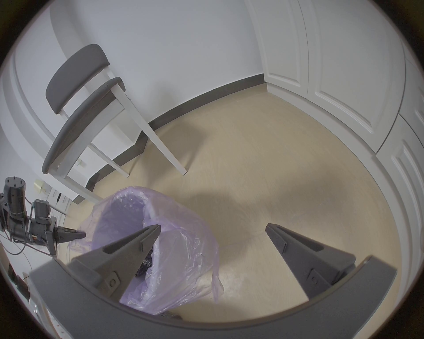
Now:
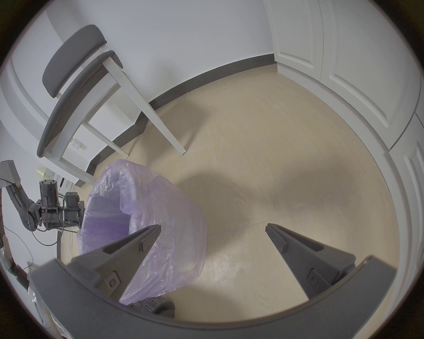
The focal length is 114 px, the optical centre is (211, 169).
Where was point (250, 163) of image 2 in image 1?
[247, 180]
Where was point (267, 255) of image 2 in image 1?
[269, 263]
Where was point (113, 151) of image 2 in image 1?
[113, 170]
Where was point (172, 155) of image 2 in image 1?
[173, 175]
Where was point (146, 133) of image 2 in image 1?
[146, 153]
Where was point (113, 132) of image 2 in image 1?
[114, 151]
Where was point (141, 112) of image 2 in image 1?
[141, 132]
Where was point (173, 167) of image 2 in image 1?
[175, 187]
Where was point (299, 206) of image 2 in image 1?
[295, 216]
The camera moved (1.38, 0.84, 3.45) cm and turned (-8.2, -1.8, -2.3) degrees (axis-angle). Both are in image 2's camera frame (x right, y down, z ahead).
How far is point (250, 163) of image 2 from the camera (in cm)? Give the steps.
Match in image 1: (247, 180)
Lens distortion: small
With the camera's turn undone = (247, 180) rotated by (8.2, 1.8, 2.3) degrees = (251, 165)
Parallax in y = 165 − 163 = 2 px, too small to triangulate
Depth by eye ≈ 35.3 cm
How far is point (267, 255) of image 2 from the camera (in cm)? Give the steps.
Match in image 1: (269, 263)
Lens distortion: too large to triangulate
Depth by eye ≈ 21.9 cm
